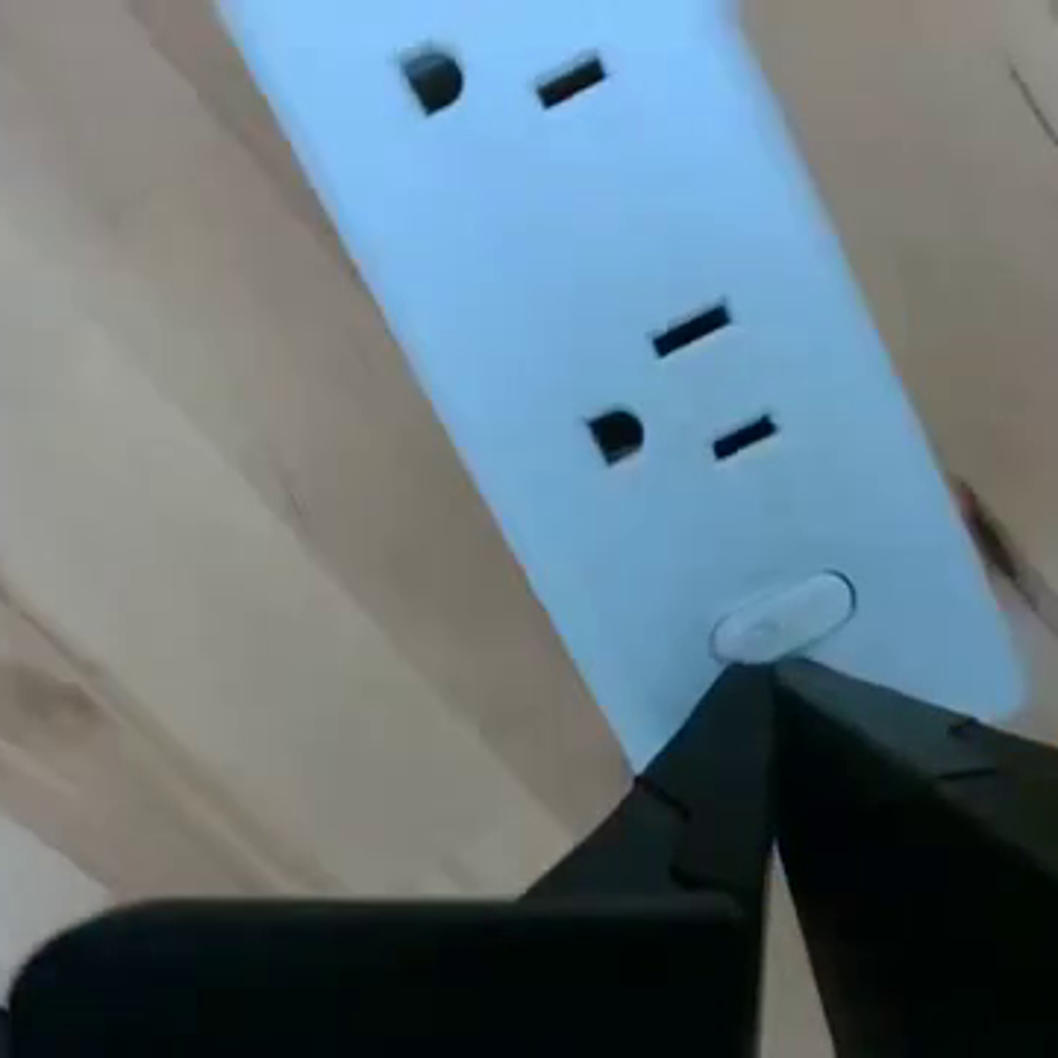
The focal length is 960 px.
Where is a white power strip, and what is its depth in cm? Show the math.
Position in the image: (609, 383)
Endpoints: (455, 440), (838, 248)
Apparent size = √((838 - 455)² + (440 - 248)²) = 428 px
Physical size ≈ 4.3 cm
Depth = focal length · physical size / apparent size = 960 · 4.3 / 428 = 9.6 cm
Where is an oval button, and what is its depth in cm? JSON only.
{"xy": [786, 618], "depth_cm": 10.1}
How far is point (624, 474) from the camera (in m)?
0.096
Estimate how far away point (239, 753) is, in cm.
12.8
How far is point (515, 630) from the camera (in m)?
0.126
